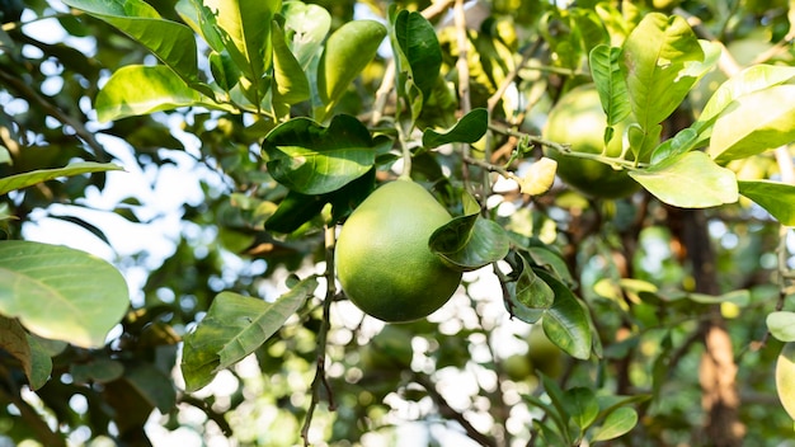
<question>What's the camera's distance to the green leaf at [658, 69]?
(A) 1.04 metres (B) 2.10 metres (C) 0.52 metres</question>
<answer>(A)</answer>
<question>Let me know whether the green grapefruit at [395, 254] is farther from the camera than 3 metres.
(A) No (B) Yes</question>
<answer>(A)</answer>
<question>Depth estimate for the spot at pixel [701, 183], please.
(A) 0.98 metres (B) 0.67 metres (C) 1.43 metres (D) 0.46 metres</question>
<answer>(A)</answer>
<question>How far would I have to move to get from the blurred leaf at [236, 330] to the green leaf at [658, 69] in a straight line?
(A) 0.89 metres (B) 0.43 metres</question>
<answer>(B)</answer>
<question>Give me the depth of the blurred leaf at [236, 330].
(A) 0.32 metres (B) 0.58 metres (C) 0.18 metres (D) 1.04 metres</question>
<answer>(D)</answer>
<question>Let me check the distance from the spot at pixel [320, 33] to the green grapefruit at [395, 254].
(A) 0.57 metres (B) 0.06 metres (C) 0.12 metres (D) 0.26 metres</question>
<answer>(D)</answer>
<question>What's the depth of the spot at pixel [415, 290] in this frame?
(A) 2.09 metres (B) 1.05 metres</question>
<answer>(B)</answer>
